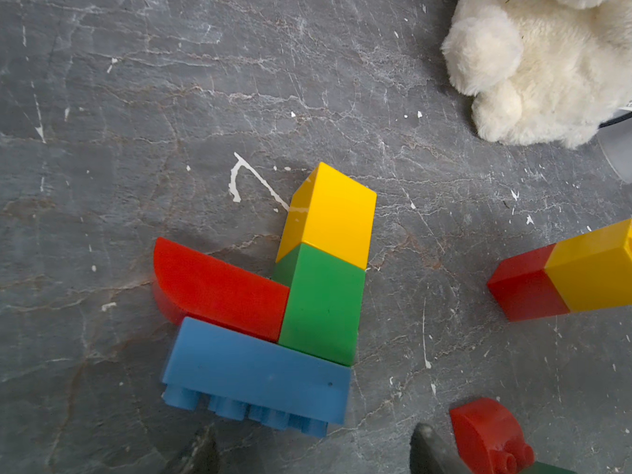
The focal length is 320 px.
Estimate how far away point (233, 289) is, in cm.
10.8
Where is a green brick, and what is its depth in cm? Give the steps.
Position in the image: (325, 283)
Edges: (309, 353), (322, 251)
Size in pixels = √((322 − 309)² + (353 − 251)²) = 103 px
True size ≈ 3.8 cm
Distance from the camera = focal length × true size ÷ size in pixels = 320 × 3.8 ÷ 103 = 11.8 cm
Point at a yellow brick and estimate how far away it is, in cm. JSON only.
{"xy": [604, 269], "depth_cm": 16.8}
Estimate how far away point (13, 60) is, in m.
0.123
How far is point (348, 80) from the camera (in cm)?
21.1
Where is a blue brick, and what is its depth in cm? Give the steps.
Position in the image: (294, 386)
Edges: (169, 358), (345, 410)
Size in pixels = √((345 − 169)² + (410 − 358)²) = 184 px
True size ≈ 6.3 cm
Distance from the camera = focal length × true size ÷ size in pixels = 320 × 6.3 ÷ 184 = 11.0 cm
